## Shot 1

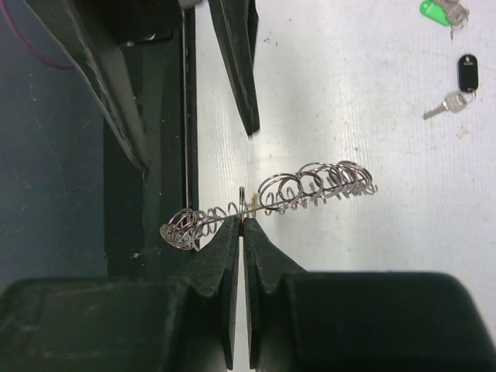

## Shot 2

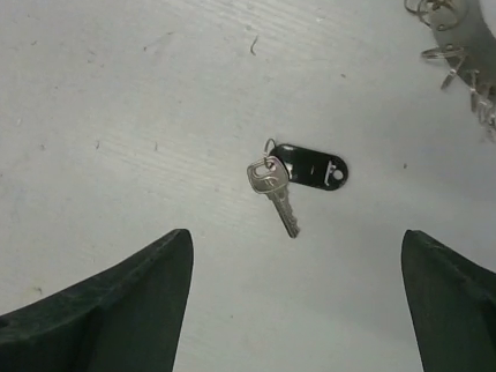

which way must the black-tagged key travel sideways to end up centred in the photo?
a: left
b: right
a: left
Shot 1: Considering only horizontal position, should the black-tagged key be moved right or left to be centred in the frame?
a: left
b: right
a: left
